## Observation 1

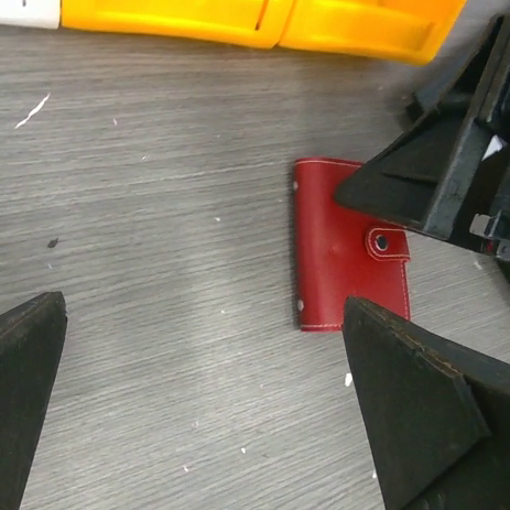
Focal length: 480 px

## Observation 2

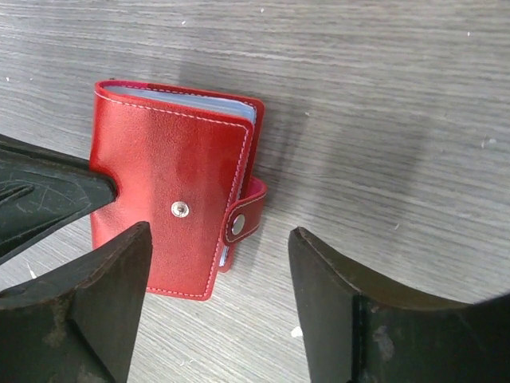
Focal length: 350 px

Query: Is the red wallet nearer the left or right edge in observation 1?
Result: Right.
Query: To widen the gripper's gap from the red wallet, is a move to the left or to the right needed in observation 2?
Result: Right.
